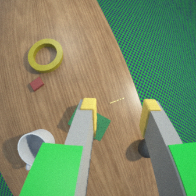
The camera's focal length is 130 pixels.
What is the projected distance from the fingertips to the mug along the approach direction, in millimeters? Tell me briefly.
Around 147 mm to go.
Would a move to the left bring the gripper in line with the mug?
Yes
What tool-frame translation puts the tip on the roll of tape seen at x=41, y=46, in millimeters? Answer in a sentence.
Move 220 mm left, 37 mm up and 313 mm forward.
